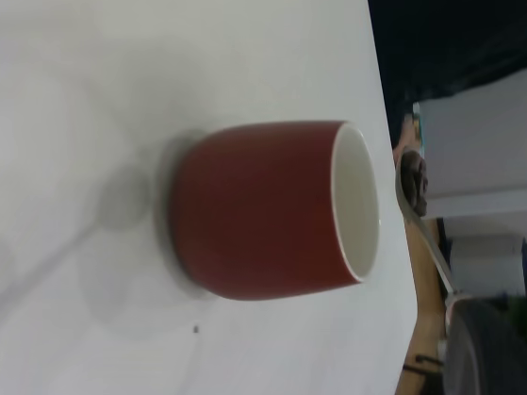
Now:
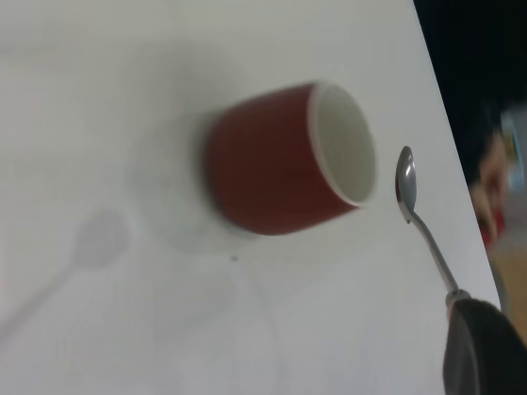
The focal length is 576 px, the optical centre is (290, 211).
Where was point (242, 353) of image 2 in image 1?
out of view
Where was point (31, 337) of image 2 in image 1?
out of view
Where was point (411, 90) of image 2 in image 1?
[352, 81]
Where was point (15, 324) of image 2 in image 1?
out of view
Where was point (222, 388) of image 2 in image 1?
out of view
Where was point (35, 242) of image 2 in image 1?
out of view
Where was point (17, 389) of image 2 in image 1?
out of view
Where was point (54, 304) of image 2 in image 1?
out of view
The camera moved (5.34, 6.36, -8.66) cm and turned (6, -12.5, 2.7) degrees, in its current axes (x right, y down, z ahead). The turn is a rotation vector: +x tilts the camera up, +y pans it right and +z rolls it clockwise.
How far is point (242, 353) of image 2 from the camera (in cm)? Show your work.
Match in image 1: out of view, so can't triangulate
Depth by eye ≈ 37.3 cm
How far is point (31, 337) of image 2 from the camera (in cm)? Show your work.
Match in image 1: out of view, so can't triangulate
Depth by eye ≈ 26.3 cm
